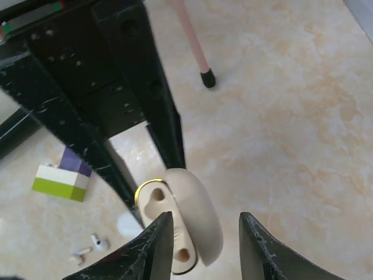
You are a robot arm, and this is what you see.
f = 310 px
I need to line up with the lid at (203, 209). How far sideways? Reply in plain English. In the left-right direction, the lid at (203, 209) is displaced from the claw by 0.2cm to the left.
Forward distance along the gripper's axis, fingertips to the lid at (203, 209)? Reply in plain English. The remaining forward travel before the fingers are even with the lid at (203, 209) is 1.0cm.
